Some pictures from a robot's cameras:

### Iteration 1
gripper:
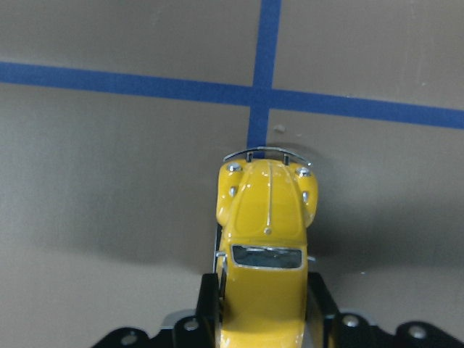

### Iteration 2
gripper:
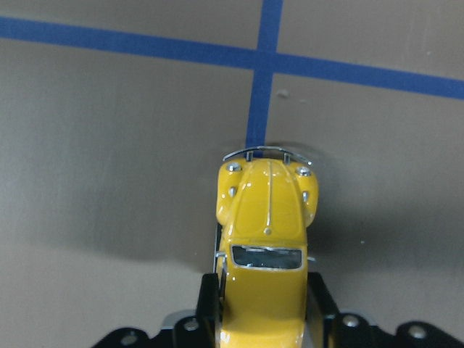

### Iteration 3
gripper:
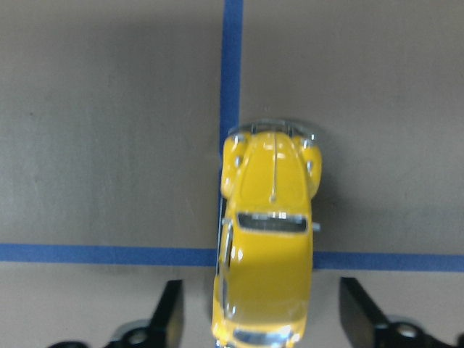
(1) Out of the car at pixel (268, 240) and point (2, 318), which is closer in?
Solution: The car at pixel (268, 240)
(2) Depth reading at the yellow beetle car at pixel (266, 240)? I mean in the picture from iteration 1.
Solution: ~144mm
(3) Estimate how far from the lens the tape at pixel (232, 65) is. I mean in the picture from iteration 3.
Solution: ~174mm
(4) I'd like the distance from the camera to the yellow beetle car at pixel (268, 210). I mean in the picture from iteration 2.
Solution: ~147mm
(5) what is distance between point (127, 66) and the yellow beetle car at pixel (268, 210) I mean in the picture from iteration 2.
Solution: ~100mm
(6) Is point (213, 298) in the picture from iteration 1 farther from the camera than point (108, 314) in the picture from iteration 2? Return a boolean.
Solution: False
